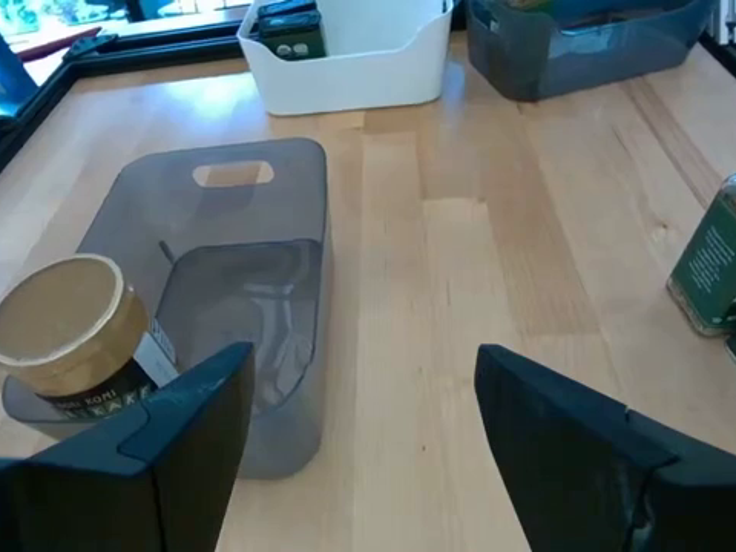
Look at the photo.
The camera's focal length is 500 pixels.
Question: If the robot moves its gripper to the left, does the gripper head away from the grey tray at 264,215?
Answer: No.

Question: Does the straight-line distance between the gripper's fingertips and the tan-lidded jar at 65,331 exceed 6 cm?
Answer: Yes.

Question: So to get the grey tray at 264,215 to the tan-lidded jar at 65,331, are we moving it closer to the camera or farther from the camera?
Answer: Closer.

Question: With the grey tray at 264,215 as the fixed target, is the tan-lidded jar at 65,331 moved down or up in the image?
Answer: Up.

